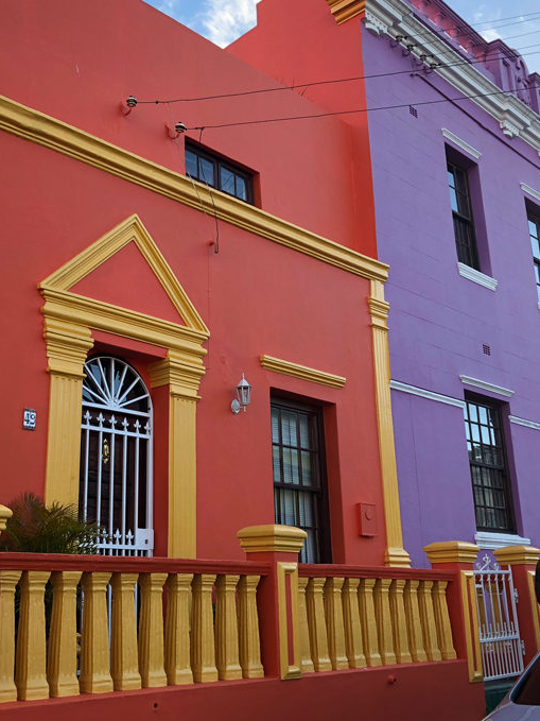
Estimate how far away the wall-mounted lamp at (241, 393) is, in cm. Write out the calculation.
Edge pixels: (246, 377), (236, 414)
Actual span ≈ 37.7 cm
Span in the image = √((246 - 236)² + (414 - 377)²) = 38 px
Focal length ≈ 900 px
Distance from the camera = focal length × actual span / span in the image = 900 × 37.7 / 38 = 892.9 cm
